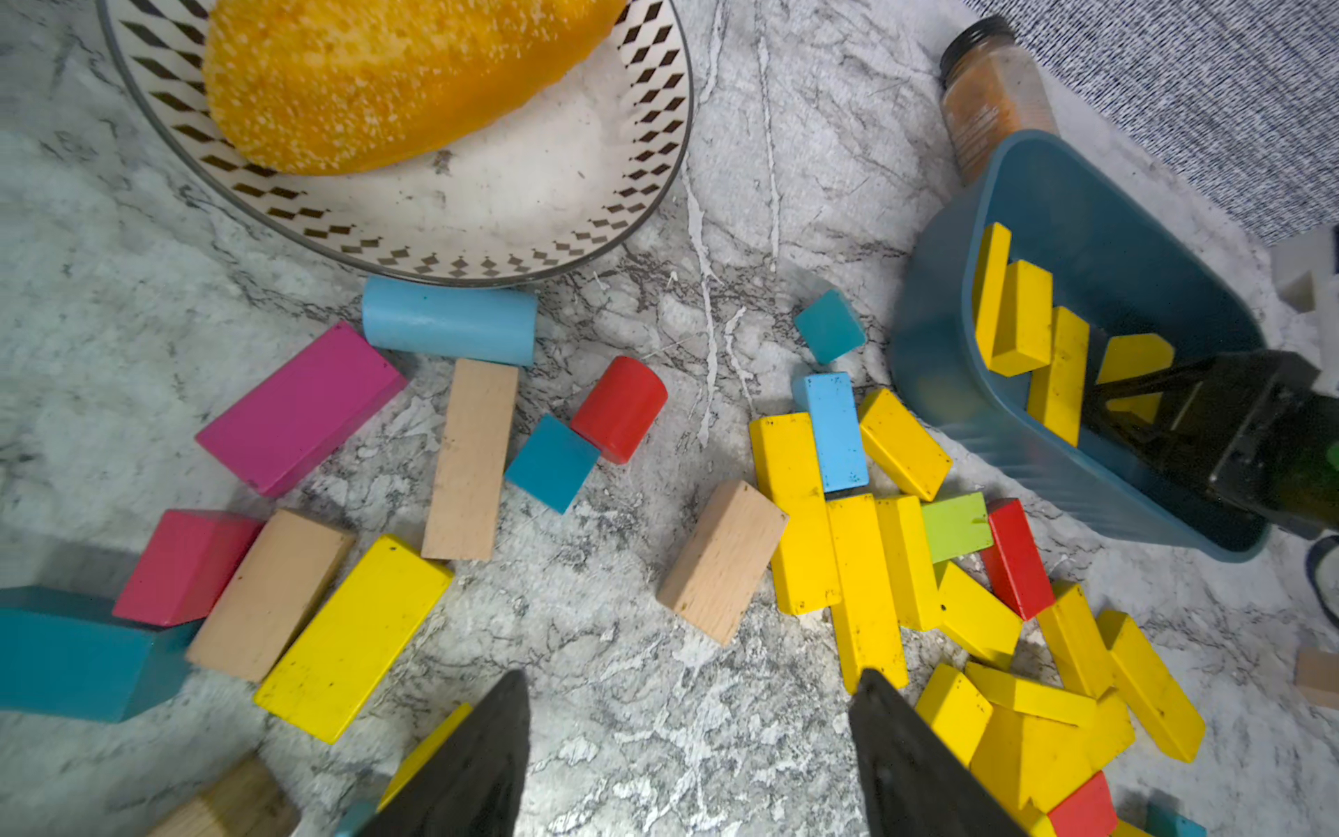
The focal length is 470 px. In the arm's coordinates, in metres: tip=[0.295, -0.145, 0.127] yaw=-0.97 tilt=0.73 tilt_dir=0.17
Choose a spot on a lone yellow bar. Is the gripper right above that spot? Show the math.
Lone yellow bar: pixel (353, 636)
Going straight down, the gripper lands at: (591, 600)
Gap right in the image ≈ -0.084 m
Gap up in the image ≈ -0.006 m
Image right, in the arm's axes = (cos(yaw), sin(yaw)) = (cos(-0.97), sin(-0.97)) = (0.565, -0.825)
Image up, in the arm's axes = (-sin(yaw), cos(yaw)) = (0.825, 0.565)
Move = gap right · image right + gap up · image up = -0.084 · (0.565, -0.825) + (-0.006) · (0.825, 0.565) = (-0.052, 0.066) m
Target = tip + move = (0.295, -0.145) + (-0.052, 0.066) = (0.243, -0.079) m
Distance to move = √((-0.052)² + 0.066²) = 0.084 m
Lined up (within 0.02 m)? 0.084 ≥ 0.02, so no
